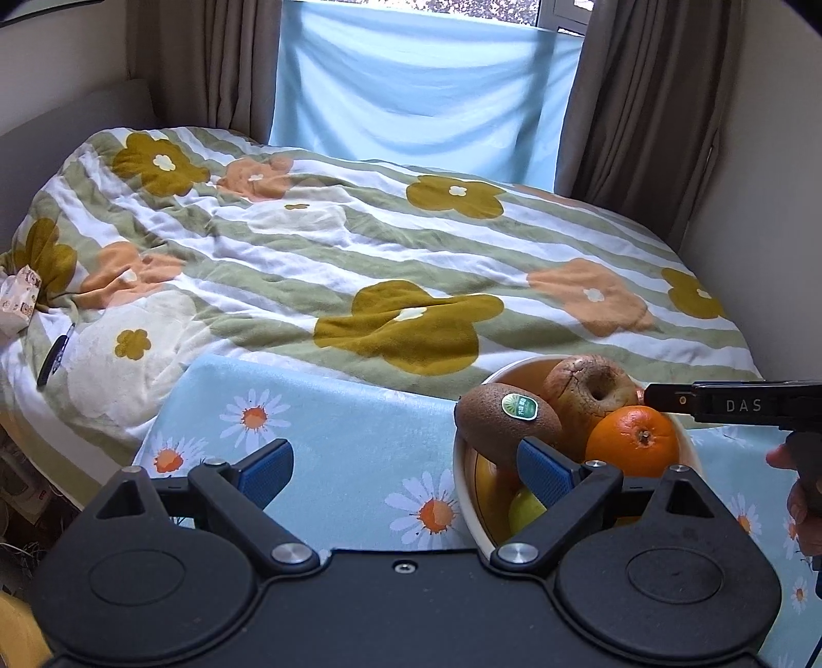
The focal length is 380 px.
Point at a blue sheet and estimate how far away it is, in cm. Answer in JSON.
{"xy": [455, 93], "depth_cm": 114.1}
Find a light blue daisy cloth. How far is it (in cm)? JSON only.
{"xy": [372, 483], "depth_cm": 23.7}
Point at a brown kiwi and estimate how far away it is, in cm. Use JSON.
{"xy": [486, 427], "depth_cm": 20.4}
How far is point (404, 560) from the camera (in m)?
0.062
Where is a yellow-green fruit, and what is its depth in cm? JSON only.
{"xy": [526, 506], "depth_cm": 18.7}
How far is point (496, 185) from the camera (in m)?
1.041
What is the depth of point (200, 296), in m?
0.626
